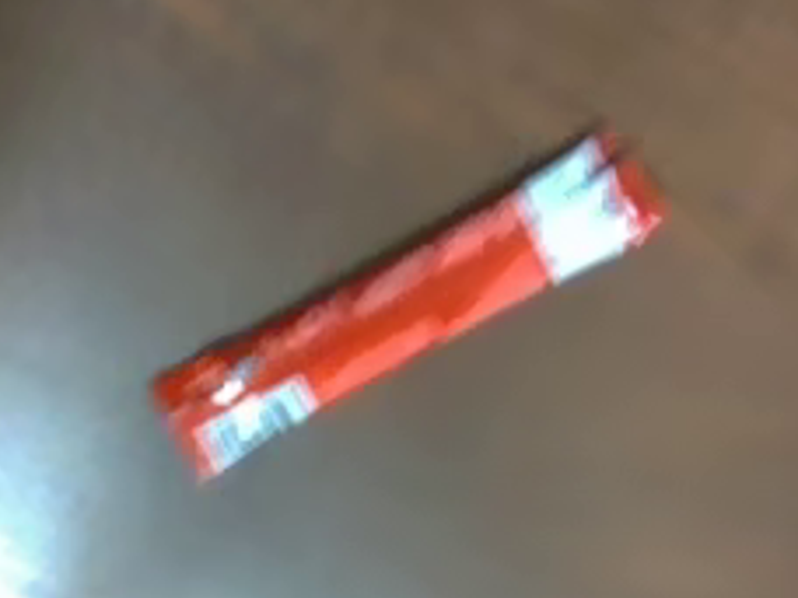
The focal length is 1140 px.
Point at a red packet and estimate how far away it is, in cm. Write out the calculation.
Location: (572, 215)
Opposite edges: (172, 434), (644, 174)
Span in the image = √((644 − 172)² + (434 − 174)²) = 539 px
Actual span ≈ 16.3 cm
Depth = focal length × actual span / span in the image = 1140 × 16.3 / 539 = 34.5 cm
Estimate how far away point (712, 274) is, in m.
0.355
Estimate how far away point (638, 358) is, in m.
0.359
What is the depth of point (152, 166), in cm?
33.2
